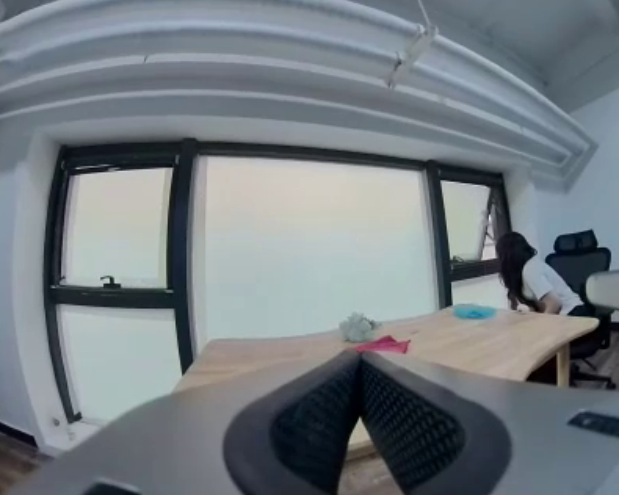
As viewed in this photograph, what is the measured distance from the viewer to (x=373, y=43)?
787 millimetres

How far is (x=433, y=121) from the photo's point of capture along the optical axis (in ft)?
4.227

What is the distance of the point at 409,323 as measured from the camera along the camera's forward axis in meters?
0.997

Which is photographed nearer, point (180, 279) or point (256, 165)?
point (180, 279)

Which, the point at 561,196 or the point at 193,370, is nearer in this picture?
the point at 193,370

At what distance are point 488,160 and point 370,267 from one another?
1.308 meters

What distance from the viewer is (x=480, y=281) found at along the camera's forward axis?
160.1 cm

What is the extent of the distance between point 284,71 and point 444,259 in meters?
1.537

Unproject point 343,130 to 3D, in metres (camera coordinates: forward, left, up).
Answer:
(1.193, -0.175, 0.643)

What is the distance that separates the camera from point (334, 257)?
1437 millimetres

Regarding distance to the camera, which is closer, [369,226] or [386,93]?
[386,93]

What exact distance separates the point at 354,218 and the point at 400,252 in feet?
1.310

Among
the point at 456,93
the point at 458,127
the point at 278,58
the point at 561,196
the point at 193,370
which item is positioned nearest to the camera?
the point at 193,370

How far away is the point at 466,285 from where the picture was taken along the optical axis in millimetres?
1565

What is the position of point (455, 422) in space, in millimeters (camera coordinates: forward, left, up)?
(45, -34, -45)

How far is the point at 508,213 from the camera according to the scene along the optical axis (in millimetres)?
1687

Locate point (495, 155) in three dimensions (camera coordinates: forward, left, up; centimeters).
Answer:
(139.1, -142.8, 70.5)

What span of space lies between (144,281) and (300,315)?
2.929ft

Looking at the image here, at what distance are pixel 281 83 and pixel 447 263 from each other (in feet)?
5.124

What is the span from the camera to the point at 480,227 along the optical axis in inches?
71.28

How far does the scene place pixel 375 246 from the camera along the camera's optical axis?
4.904ft

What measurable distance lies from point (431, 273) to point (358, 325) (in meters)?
0.983

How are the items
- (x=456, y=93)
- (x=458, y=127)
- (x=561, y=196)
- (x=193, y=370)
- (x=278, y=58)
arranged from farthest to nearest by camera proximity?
(x=561, y=196) → (x=458, y=127) → (x=456, y=93) → (x=278, y=58) → (x=193, y=370)
